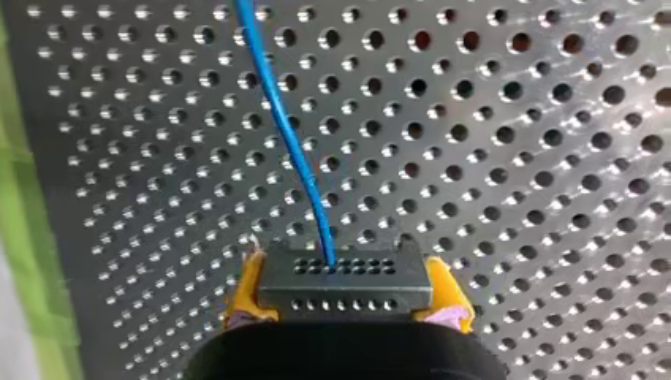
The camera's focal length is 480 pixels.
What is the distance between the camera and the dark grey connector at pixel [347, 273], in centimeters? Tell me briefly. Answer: Along the camera's viewing axis, the dark grey connector at pixel [347, 273] is 11.5 centimeters out.
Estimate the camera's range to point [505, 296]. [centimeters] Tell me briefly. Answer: From the lens, point [505, 296] is about 25.4 centimeters away.
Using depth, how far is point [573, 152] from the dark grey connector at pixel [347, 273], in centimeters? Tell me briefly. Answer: The 3D distance between point [573, 152] and the dark grey connector at pixel [347, 273] comes to 14.7 centimeters.
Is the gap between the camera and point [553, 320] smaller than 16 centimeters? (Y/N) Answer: N
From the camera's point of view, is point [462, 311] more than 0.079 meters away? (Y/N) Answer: Y
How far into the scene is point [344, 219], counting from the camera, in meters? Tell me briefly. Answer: Point [344, 219] is at a depth of 0.256 meters.
